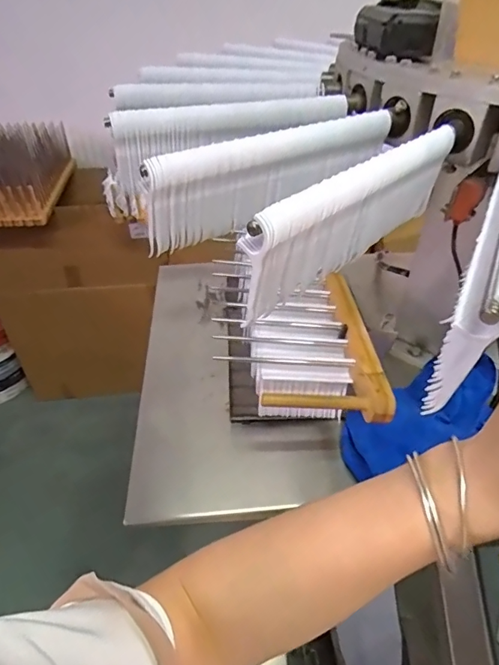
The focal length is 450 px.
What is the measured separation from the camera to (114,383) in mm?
1883

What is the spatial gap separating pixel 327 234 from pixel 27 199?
48.21 inches

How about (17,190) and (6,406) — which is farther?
(6,406)

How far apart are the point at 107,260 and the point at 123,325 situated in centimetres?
31.2

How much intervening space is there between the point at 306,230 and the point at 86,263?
1.33 meters

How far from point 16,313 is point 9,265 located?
0.26 m

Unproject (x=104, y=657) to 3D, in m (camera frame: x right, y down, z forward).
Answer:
(-0.070, 0.157, 0.216)

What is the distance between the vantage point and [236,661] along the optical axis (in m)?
0.27

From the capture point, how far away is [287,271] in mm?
256

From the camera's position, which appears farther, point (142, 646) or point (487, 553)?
point (487, 553)

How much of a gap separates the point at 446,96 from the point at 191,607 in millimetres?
394

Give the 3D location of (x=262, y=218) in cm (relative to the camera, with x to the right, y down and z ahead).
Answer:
(0.6, -5.4, 21.2)

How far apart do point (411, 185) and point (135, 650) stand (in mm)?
332

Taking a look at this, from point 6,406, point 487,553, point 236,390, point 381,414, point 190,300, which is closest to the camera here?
point 381,414

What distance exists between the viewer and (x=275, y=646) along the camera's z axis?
0.882ft

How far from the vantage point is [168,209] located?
0.31m

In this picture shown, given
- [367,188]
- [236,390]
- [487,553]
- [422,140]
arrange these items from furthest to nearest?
[236,390] > [487,553] > [422,140] > [367,188]

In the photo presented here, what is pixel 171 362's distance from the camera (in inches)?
23.74

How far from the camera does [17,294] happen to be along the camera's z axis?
1.53 m

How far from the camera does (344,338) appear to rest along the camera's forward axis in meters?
0.45

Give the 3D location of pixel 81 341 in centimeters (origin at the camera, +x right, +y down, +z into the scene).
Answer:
(-65.7, 3.4, 174.3)

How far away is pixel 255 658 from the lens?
0.27 metres

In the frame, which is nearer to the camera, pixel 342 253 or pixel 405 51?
pixel 342 253
